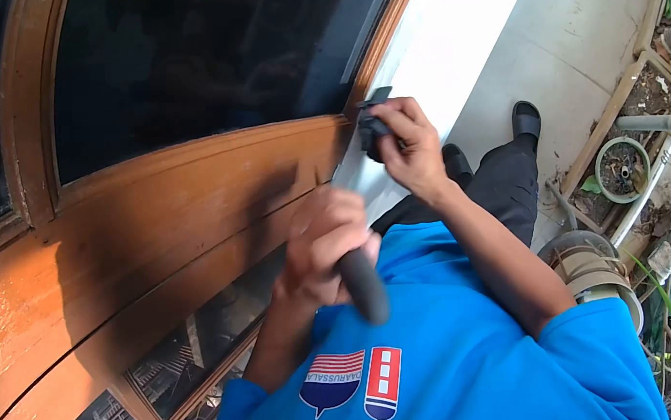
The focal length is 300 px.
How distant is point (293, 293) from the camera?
0.934 feet

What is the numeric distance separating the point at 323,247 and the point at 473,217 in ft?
0.73

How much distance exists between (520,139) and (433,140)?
2.677 ft

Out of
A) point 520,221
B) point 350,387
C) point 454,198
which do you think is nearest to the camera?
point 350,387

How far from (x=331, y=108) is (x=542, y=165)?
38.09 inches

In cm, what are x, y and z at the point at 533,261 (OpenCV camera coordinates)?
(23.5, 6.2, 29.6)

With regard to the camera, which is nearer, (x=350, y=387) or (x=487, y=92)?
(x=350, y=387)

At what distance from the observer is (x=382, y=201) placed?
2.690 ft

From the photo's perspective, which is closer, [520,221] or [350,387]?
[350,387]

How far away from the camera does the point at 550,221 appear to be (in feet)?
3.30

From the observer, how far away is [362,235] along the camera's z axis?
20.7 centimetres

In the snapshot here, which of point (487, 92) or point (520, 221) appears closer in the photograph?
point (520, 221)

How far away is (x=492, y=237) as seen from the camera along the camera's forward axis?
0.32m

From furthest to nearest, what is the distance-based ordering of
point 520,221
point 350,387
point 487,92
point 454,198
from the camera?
point 487,92 → point 520,221 → point 454,198 → point 350,387

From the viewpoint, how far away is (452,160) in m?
1.07

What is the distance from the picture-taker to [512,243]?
314mm

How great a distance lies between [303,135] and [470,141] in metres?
0.88

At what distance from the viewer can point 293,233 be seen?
237 mm

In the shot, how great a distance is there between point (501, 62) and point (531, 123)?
0.861 feet

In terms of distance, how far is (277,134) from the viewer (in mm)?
289

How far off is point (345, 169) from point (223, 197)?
0.26m

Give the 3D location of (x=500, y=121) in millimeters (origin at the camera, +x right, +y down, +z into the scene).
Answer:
(596, -339, 944)

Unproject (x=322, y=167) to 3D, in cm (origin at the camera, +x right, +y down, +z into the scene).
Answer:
(-1.9, -6.0, 41.9)
